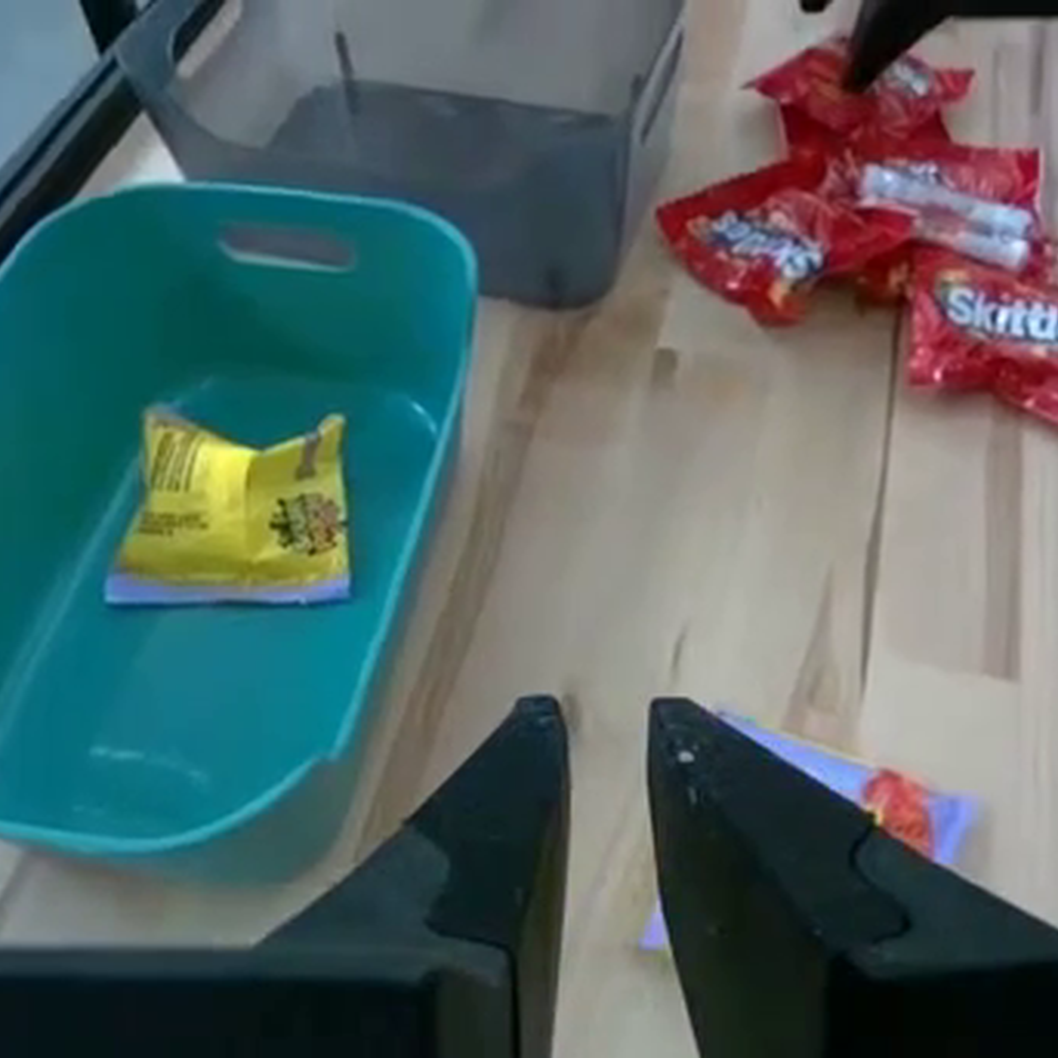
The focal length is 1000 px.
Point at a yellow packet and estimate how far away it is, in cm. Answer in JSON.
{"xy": [239, 522], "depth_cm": 31.2}
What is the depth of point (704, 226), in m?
0.391
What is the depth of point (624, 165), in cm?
34.5
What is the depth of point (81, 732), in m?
0.300
